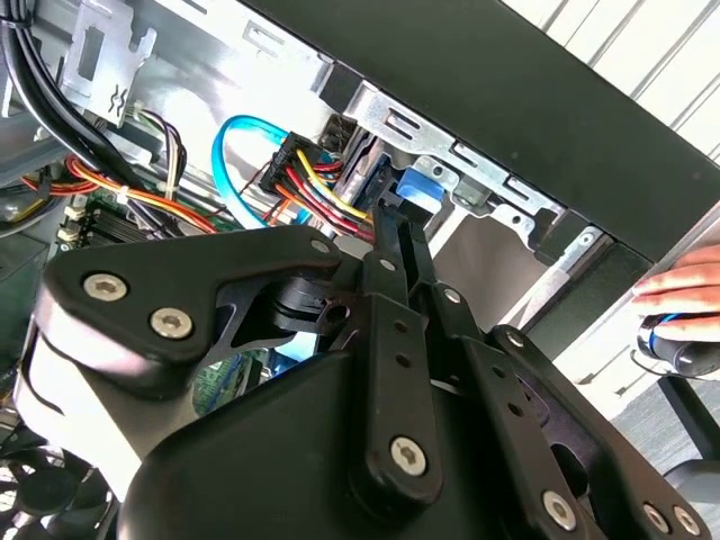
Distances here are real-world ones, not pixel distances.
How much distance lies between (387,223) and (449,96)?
4.5 cm

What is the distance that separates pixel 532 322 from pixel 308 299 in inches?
4.01

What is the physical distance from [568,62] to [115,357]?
0.436 feet

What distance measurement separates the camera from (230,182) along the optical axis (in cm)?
16.0

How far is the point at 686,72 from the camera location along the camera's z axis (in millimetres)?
289

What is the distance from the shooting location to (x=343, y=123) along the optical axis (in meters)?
0.27

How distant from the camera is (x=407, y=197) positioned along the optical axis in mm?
160

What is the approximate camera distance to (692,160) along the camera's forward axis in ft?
0.45

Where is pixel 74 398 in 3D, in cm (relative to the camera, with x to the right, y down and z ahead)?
(-4.5, 2.1, 7.0)

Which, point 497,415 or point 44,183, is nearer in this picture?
point 497,415

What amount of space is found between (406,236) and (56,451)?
1.174 feet

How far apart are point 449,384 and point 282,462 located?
0.05 metres

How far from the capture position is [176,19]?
271 millimetres

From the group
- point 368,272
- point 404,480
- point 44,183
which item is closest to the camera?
point 404,480

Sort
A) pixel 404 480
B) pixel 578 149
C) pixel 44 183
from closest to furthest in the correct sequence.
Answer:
pixel 404 480, pixel 578 149, pixel 44 183

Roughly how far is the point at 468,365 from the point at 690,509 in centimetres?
4.8

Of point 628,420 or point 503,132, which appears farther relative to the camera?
point 628,420

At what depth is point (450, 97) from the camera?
5.11 inches

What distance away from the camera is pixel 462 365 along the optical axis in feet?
0.32

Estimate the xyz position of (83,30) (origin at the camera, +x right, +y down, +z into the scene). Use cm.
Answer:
(-13.8, -11.9, 22.1)

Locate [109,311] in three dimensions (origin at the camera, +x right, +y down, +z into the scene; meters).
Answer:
(-0.038, 0.007, 0.068)

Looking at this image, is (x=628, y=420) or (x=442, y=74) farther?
(x=628, y=420)

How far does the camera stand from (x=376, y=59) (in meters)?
0.12
